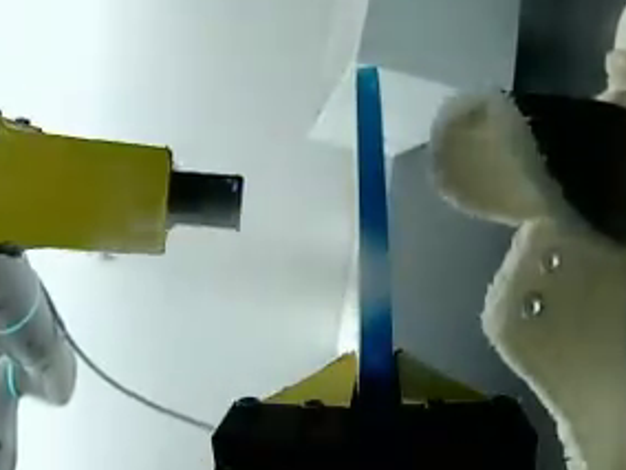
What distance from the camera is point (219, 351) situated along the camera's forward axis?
154.3cm

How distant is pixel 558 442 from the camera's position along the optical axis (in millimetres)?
231

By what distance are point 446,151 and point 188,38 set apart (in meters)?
1.54

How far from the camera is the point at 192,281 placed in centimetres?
152.4

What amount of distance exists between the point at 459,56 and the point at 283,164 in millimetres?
1189

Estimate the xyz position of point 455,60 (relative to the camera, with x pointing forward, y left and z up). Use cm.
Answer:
(35.7, -11.6, 14.5)

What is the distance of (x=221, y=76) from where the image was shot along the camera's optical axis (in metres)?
1.48

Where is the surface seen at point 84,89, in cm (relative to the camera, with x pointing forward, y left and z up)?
(143.9, 81.4, 48.0)

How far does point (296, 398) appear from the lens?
0.09 meters

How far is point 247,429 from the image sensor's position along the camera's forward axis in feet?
0.27

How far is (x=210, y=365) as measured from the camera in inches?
60.62

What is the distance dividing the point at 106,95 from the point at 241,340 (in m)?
0.95

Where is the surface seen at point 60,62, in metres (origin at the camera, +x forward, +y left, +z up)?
(1.421, 0.930, 0.581)

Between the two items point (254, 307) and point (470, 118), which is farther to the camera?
point (254, 307)

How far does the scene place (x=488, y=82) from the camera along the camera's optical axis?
1.186ft

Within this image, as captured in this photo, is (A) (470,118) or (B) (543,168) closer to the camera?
(B) (543,168)

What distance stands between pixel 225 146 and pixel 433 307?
1.17 metres

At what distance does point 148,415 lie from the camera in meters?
1.52

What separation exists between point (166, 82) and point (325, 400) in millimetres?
1559

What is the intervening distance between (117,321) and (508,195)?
5.210 ft

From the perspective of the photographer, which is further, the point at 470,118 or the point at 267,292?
the point at 267,292

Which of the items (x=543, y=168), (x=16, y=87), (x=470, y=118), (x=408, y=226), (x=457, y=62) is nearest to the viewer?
(x=543, y=168)

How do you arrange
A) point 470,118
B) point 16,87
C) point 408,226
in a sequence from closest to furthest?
point 470,118 < point 408,226 < point 16,87
